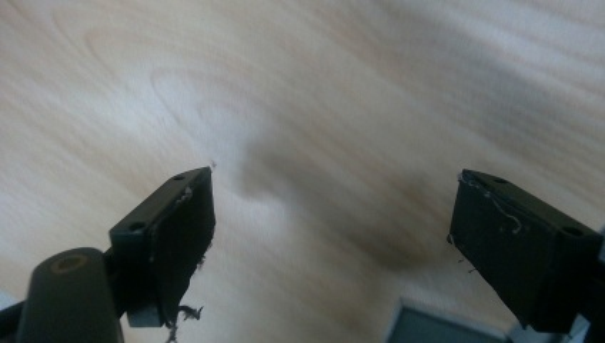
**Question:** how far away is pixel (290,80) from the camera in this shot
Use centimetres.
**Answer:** The depth is 11.1 centimetres.

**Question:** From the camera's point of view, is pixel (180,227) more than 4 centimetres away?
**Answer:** Yes.

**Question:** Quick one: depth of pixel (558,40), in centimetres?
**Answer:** About 9.9 centimetres.

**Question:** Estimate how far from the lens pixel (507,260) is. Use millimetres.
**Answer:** 74 millimetres.

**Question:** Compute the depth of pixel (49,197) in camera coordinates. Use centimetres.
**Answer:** That's 13.2 centimetres.

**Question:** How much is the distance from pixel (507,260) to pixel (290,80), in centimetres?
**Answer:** Close to 8.5 centimetres.

